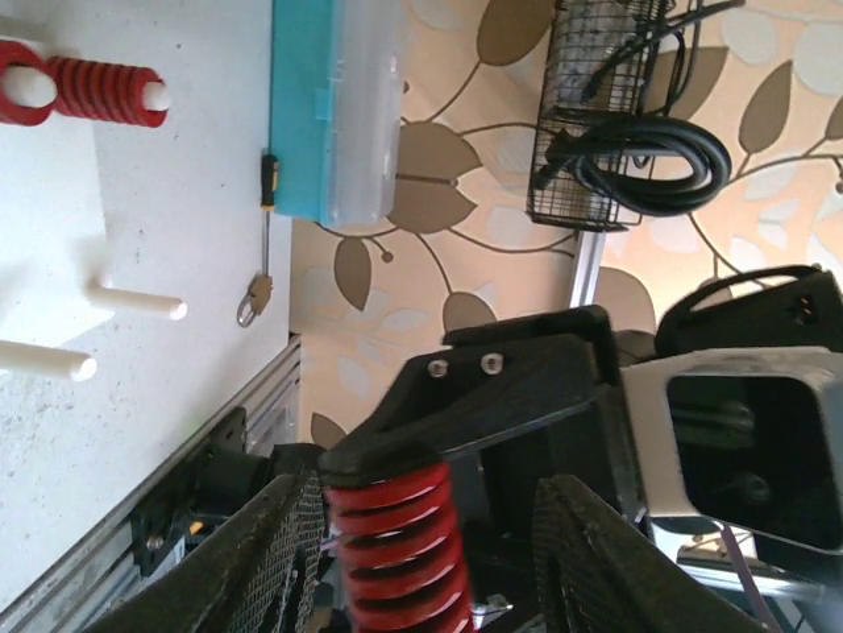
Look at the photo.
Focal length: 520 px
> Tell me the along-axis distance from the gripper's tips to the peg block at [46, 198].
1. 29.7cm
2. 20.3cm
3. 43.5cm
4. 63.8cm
2
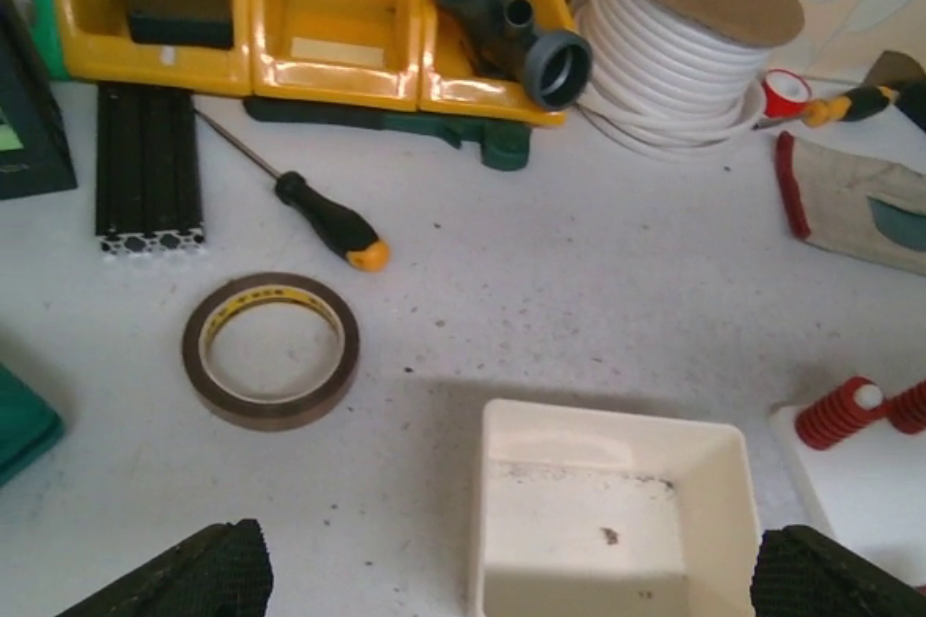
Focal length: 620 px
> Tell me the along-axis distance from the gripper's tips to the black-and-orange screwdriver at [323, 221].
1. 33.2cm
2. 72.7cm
1
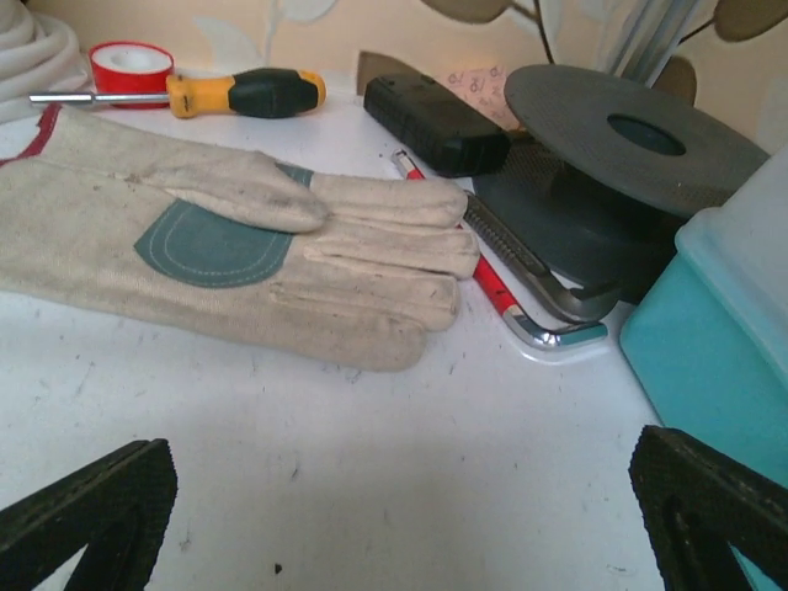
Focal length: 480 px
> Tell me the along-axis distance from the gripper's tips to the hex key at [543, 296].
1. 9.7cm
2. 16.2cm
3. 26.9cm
2
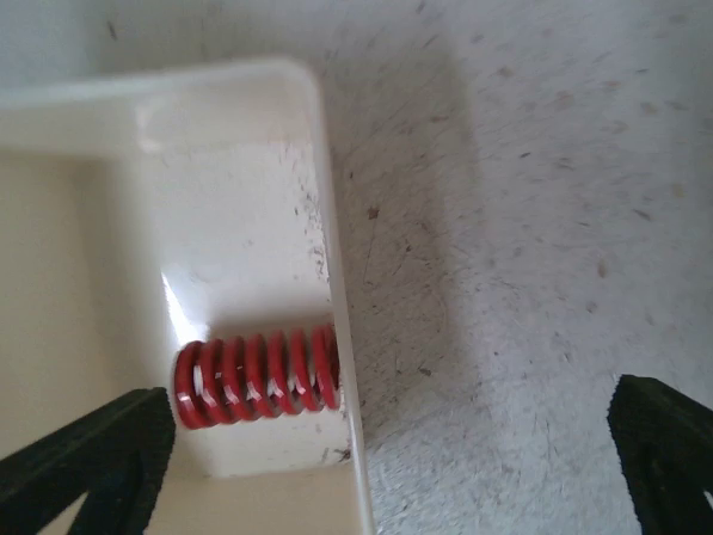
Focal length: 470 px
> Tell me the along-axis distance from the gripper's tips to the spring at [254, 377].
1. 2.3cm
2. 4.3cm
2
